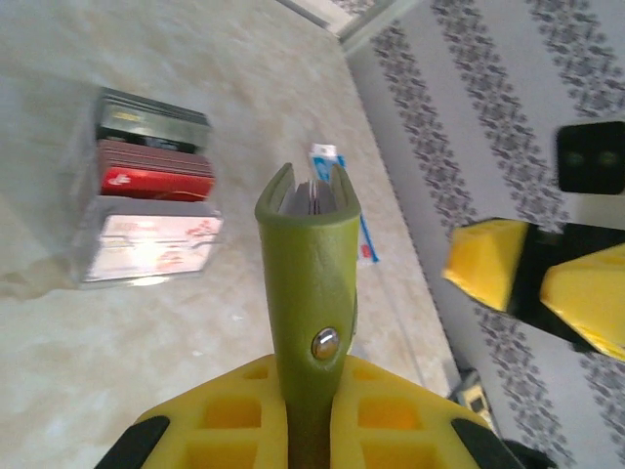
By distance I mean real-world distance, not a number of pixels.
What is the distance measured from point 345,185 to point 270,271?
2.7 centimetres

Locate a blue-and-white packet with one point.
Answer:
(365, 234)

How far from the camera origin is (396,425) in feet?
0.24

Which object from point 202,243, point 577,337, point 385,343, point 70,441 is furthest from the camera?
point 385,343

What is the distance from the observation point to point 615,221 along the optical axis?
0.22 metres

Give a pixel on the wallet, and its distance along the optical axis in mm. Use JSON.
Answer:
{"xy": [146, 186], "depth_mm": 271}

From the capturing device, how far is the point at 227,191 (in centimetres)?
40.8

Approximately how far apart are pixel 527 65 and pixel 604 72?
0.11 metres

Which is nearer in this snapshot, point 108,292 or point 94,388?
point 94,388

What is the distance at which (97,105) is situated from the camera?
0.25 meters

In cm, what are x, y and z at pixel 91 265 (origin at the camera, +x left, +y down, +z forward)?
(14.7, 1.9, 26.1)

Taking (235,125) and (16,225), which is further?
(235,125)

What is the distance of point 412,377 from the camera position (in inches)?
21.87

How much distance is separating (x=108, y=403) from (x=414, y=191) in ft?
2.18

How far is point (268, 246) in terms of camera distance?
0.204 feet

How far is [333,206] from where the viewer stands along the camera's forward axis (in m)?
0.08

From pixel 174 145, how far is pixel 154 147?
16 millimetres

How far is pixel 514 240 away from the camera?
0.764 ft

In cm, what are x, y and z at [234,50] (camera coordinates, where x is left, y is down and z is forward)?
(9.4, -24.7, 50.4)
